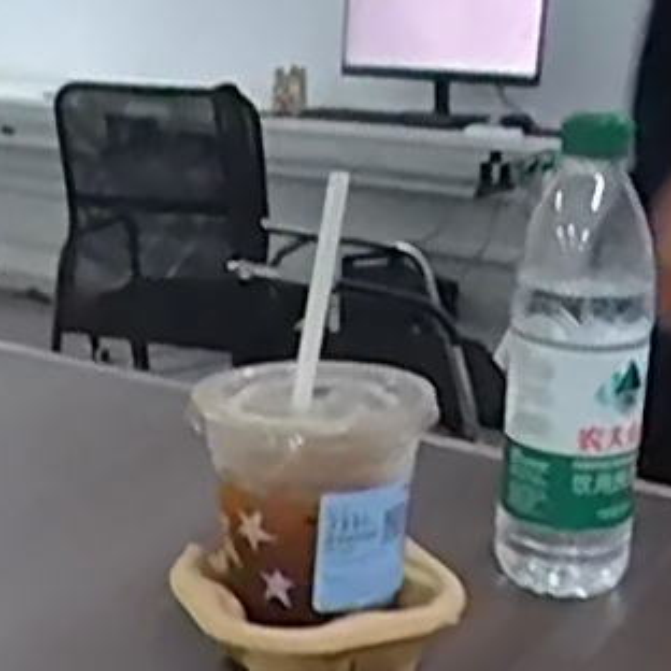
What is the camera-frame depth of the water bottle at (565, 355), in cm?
58.3
